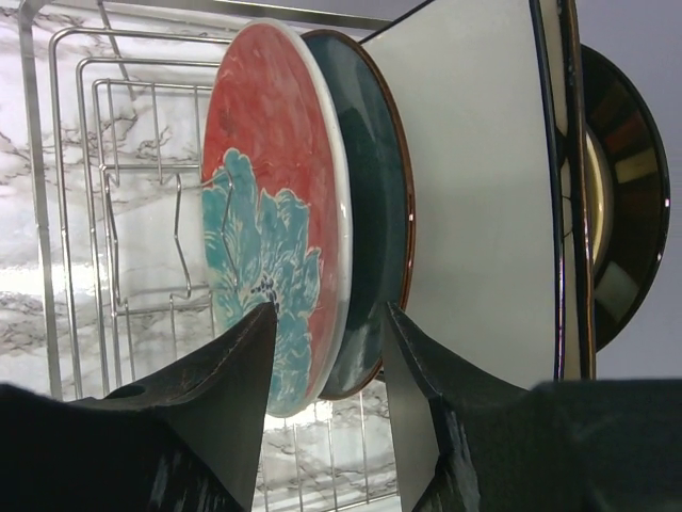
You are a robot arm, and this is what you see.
Does the teal flower have to be shifted right or left in the frame to come in line with the gripper? Answer: Right
right or left: where does the teal plate at pixel (382, 191) have to go to get to the teal flower? Answer: Left
If the flowered plate at pixel (275, 194) were picked up and set down at the teal plate at pixel (382, 191), which way would it have moved across the image: left or right? Answer: Right
